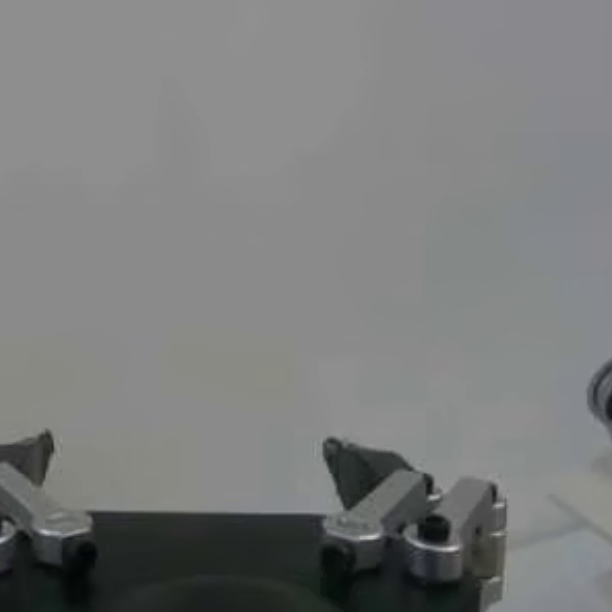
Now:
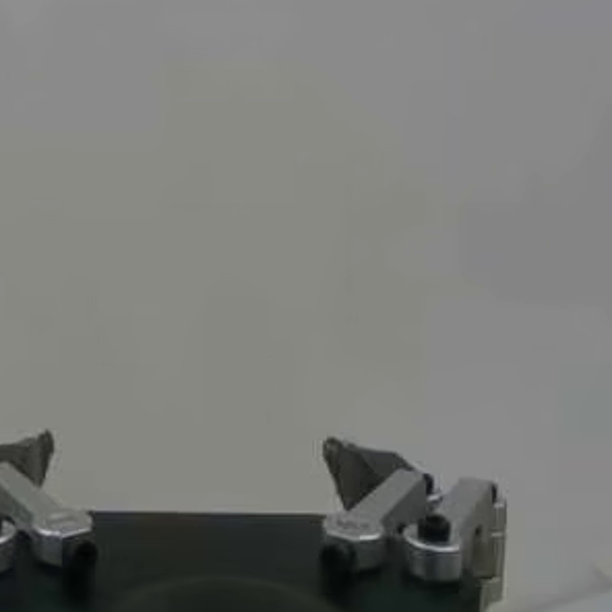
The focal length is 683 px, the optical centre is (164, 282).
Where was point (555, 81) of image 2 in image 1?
[542, 33]
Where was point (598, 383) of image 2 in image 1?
[575, 333]
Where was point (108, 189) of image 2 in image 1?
[97, 140]
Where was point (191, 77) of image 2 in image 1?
[179, 27]
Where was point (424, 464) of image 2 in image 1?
[404, 410]
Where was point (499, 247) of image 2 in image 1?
[482, 198]
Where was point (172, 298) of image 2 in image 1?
[160, 249]
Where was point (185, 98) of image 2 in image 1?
[173, 48]
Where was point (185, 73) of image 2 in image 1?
[173, 23]
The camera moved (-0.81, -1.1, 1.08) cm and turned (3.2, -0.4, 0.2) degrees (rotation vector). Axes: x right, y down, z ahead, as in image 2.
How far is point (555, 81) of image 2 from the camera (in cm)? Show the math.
Match in image 1: (542, 33)
Lens distortion: small
Corrected for the turn = (542, 33) rotated by (-3.2, 0.4, -0.2) degrees = (540, 73)
Parallax in x = 540 - 555 = -15 px
Pixels from centre = 540 - 164 = 376 px
Depth = (focal length · move right - pixels from centre · move ahead) / parallax = (683 · (-0.81) - 376 · 1.08) / (-15) = (-553.23 - 406.08) / (-15) = -959.31 / (-15) = 64.0 cm
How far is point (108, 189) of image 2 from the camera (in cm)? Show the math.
Match in image 1: (97, 140)
Lens distortion: small
Corrected for the turn = (97, 140) rotated by (-3.2, 0.4, -0.2) degrees = (102, 180)
Parallax in y = 180 - 189 = -9 px, too small to triangulate
Estimated depth ≈ 73.1 cm
